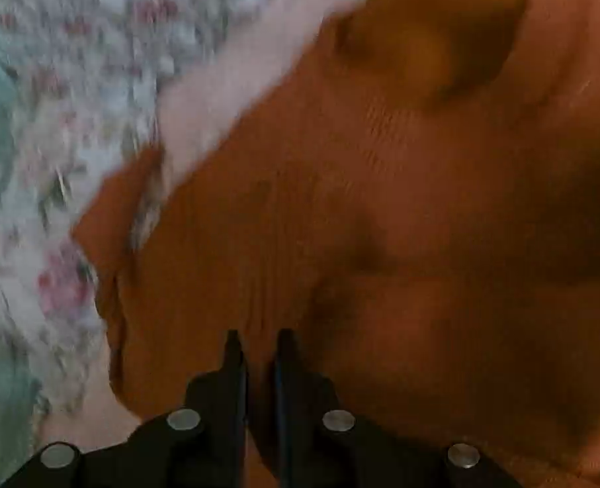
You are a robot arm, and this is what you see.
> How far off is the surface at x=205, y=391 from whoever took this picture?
3.7 inches
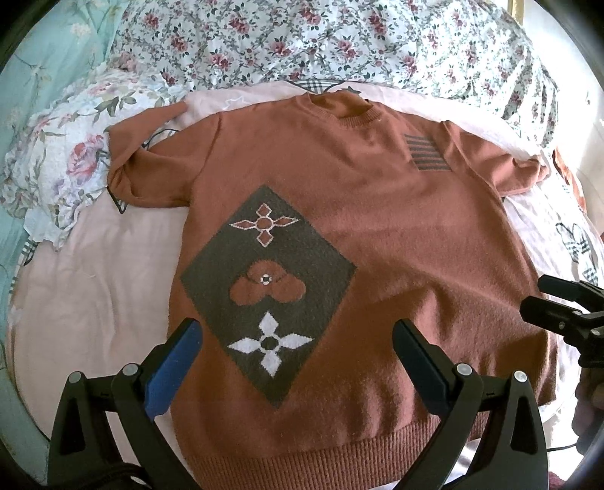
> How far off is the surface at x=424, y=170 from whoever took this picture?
12.7 inches
